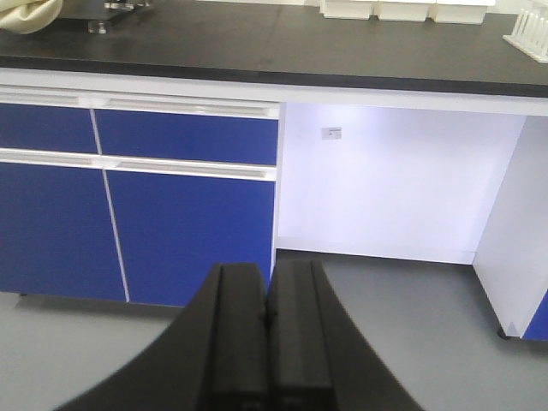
<question>Roughly how far is the spot at pixel [484, 133] from the spot at pixel [174, 214] in the actual scene?</question>
<answer>863 mm</answer>
<question>In this picture, how far from the camera is the spot at pixel [174, 214]?</question>
<answer>1008 mm</answer>
<question>Between the spot at pixel [188, 382] and the spot at pixel [267, 141], what's closest to the camera?</question>
<answer>the spot at pixel [188, 382]</answer>
<question>what is distance of the spot at pixel [328, 397] to the camera</question>
<answer>69 mm</answer>
<question>Is the spot at pixel [169, 250] further back in the scene than the spot at pixel [451, 253]? (Y/N)</question>
<answer>N</answer>
<question>How far is the spot at pixel [484, 133] from me, looking through this camera?</question>
<answer>1178 mm</answer>
